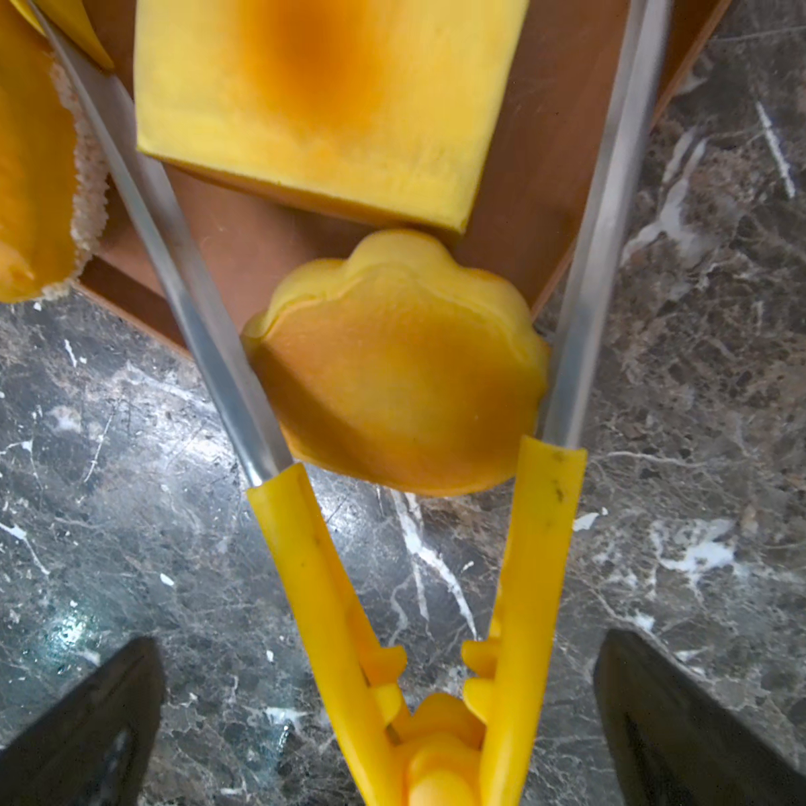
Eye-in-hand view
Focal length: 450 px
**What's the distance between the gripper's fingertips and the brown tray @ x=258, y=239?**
Around 134 mm, I'd say.

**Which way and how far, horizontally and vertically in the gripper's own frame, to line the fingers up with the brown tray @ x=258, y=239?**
Shift 47 mm to the left and 63 mm up.

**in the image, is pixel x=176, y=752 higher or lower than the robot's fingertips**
Pixel x=176, y=752 is lower in the image.

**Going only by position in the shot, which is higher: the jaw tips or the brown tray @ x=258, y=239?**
The brown tray @ x=258, y=239 is higher in the shot.

